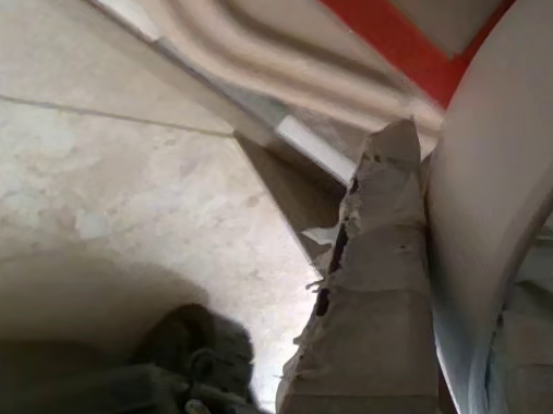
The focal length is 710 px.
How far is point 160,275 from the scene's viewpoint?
0.73 m

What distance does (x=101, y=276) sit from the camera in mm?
711

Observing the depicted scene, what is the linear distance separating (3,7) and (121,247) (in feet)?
0.80

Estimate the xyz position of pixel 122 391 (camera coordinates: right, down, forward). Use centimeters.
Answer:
(-10.7, 13.1, 52.7)

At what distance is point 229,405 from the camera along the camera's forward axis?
58.0 cm

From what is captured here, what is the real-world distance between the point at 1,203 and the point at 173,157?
149mm

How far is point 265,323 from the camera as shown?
0.80m

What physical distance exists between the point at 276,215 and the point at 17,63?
0.910 feet

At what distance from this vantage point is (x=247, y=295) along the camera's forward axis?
0.78m

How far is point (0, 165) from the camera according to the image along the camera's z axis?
62.9 centimetres

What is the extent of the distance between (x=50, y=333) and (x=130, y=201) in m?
0.16

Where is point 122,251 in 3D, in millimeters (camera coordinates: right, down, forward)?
(-143, 42, 705)

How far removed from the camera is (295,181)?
537 mm

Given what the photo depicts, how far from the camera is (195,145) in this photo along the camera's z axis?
0.67 metres

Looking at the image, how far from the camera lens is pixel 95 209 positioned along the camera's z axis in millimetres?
676

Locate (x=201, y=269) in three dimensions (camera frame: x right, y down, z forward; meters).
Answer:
(-0.074, 0.064, 0.743)
